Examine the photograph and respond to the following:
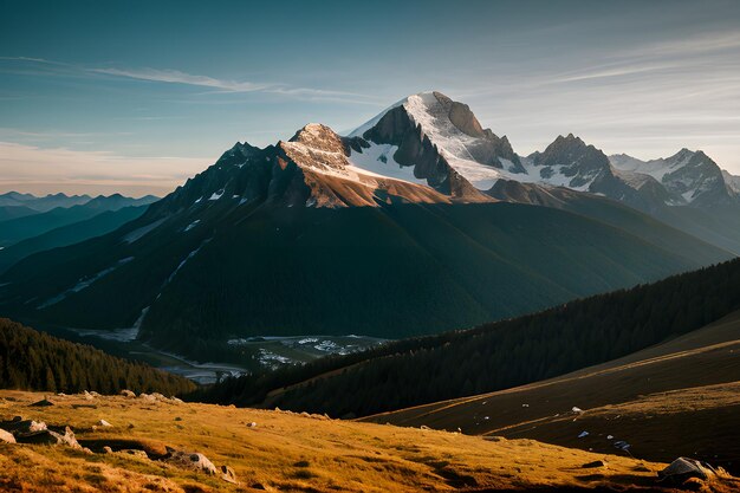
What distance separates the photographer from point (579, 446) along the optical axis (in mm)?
67812

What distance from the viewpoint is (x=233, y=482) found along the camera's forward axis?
1475 inches

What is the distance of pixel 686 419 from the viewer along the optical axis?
63.1 metres

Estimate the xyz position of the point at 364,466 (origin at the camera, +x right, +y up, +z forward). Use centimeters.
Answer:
(-42, -1745, 4691)

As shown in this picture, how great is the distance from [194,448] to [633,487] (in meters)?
33.7

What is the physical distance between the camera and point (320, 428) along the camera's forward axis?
67062 mm

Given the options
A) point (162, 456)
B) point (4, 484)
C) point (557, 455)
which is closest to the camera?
point (4, 484)

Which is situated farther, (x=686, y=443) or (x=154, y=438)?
(x=686, y=443)

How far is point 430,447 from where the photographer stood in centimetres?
5728

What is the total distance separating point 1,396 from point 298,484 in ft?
191

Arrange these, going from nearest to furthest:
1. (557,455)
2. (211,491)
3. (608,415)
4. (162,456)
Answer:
(211,491) → (162,456) → (557,455) → (608,415)

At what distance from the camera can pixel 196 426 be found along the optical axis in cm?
5356

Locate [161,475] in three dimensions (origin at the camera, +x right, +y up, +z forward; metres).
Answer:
(-12.37, -13.59, 35.03)

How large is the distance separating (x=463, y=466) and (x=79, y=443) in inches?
1168

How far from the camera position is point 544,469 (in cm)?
5034

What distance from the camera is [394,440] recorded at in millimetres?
61750

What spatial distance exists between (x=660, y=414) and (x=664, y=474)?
899 inches

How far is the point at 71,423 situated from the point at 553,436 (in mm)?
54734

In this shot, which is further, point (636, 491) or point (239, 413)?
point (239, 413)

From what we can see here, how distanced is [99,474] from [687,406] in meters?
61.7

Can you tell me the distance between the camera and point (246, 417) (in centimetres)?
7050

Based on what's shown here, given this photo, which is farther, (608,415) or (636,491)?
(608,415)

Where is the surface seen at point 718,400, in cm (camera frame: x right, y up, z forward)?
(3910, -1726, 6638)
